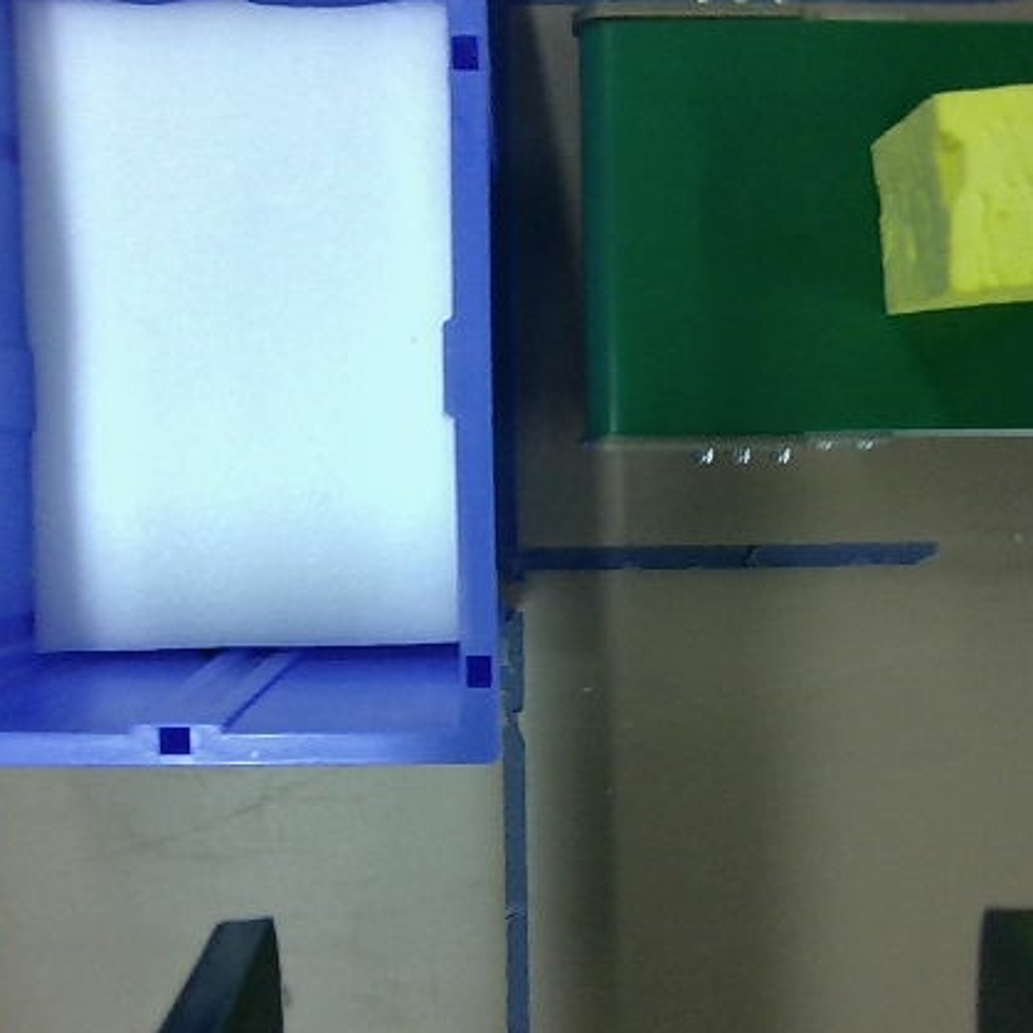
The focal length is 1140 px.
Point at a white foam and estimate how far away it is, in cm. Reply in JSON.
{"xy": [245, 319], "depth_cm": 43.3}
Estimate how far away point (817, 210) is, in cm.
38.1
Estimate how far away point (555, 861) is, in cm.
48.5
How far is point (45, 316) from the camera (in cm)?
42.5
